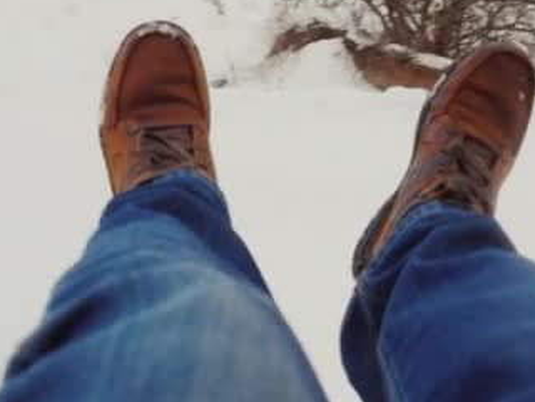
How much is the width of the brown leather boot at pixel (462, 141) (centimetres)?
9.5 cm
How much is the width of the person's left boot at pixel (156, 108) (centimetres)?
9.6 cm
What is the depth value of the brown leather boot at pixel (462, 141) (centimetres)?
61.6 cm
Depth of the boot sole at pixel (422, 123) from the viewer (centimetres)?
66.2 cm
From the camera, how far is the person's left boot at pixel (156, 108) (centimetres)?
65.1 cm
